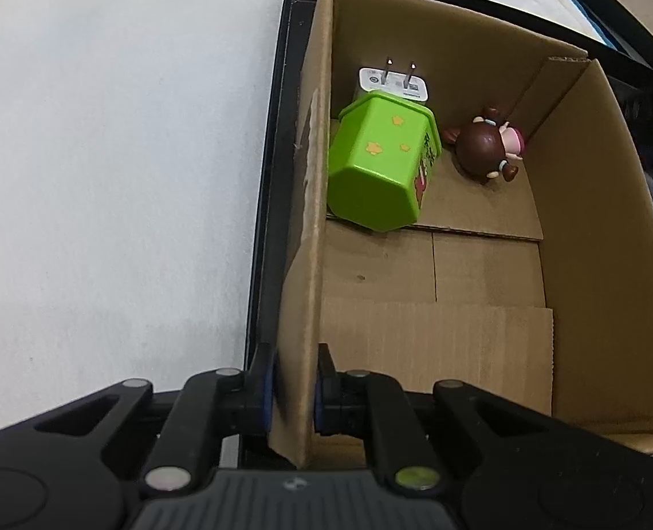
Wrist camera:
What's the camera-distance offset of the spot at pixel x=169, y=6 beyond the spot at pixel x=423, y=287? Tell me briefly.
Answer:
44 mm.
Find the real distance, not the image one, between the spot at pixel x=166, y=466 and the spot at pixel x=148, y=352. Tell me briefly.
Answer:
About 142 mm.
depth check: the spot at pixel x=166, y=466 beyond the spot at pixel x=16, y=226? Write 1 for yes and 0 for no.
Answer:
0
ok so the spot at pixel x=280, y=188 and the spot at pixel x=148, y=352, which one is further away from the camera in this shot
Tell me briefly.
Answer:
The farther one is the spot at pixel x=280, y=188.
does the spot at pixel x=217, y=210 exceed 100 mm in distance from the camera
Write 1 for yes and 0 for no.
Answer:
1
